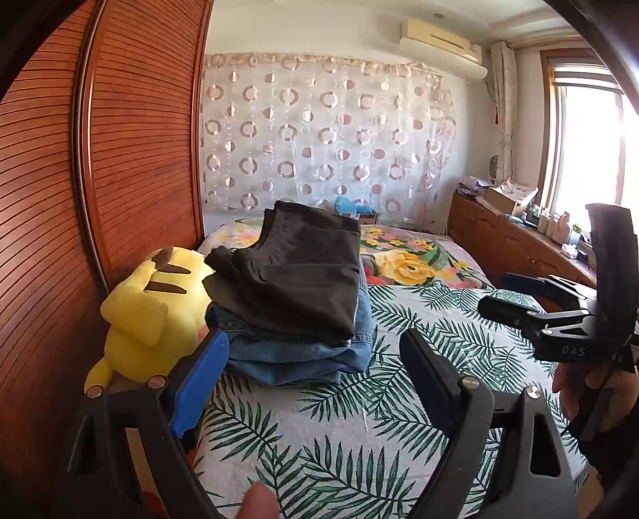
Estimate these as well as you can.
Give me the range from the camera to the spot at 388,256.
44.7 inches.
Taking depth into account, what's the distance between the spot at 416,415 and the spot at 360,201?
78.2 inches.
When you look at this photo, can you tell me which of the two, the spot at 339,95 or the spot at 318,279, is positioned farther away from the camera that took it?
The spot at 339,95.
Estimate the camera's range to the spot at 416,415.
8.8 inches.
